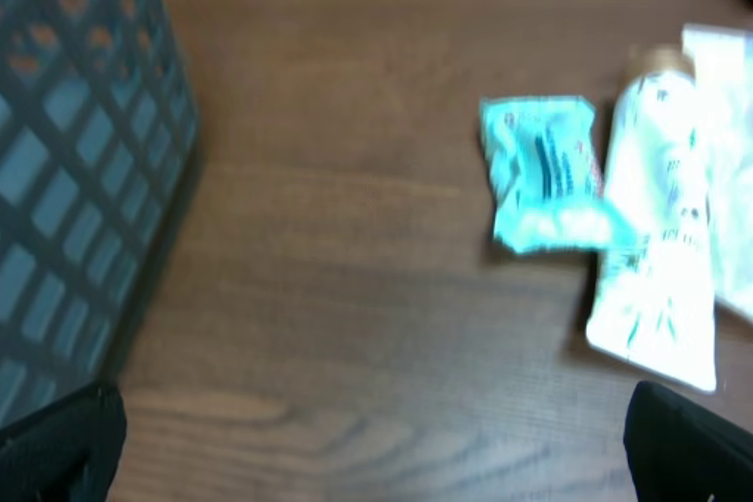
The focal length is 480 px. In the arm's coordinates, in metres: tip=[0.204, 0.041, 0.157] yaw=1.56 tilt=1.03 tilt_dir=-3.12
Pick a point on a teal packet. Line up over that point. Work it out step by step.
Teal packet: at (557, 215)
Where the gripper would land: (385, 488)
Offset right in the image ≈ 0.102 m
Offset up in the image ≈ 0.137 m
Image right, in the arm's axes = (cos(yaw), sin(yaw)) = (cos(1.56), sin(1.56)) = (0.011, 1.000)
Image up, in the arm's axes = (-sin(yaw), cos(yaw)) = (-1.000, 0.011)
Move = offset right × image right + offset up × image up = 0.102 × (0.011, 1.000) + 0.137 × (-1.000, 0.011) = (-0.136, 0.104) m
New position = tip + move = (0.204, 0.041) + (-0.136, 0.104) = (0.068, 0.145) m
Distance to move = √((-0.136)² + 0.104²) = 0.171 m
Lined up before the move (within 0.02 m)? 0.171 ≥ 0.02, so no
